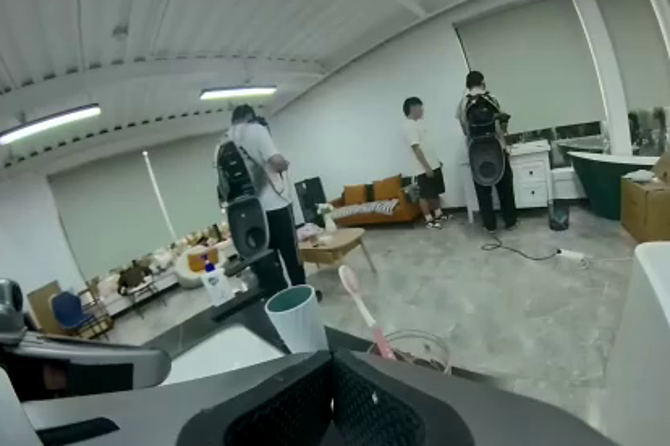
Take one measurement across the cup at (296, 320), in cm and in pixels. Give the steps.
Actual span ≈ 6.9 cm
Edges: (275, 326), (321, 315)
Span in pixels = √((321 − 275)² + (326 − 315)²) = 47 px
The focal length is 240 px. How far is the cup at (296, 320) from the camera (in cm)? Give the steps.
Depth = focal length × actual span ÷ span in pixels = 240 × 6.9 ÷ 47 = 35.2 cm
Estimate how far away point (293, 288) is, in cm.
40.0
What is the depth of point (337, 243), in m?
2.110
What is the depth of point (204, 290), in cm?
331.4
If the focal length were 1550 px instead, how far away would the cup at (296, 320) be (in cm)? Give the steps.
Depth = focal length × actual span ÷ span in pixels = 1550 × 6.9 ÷ 47 = 227.6 cm
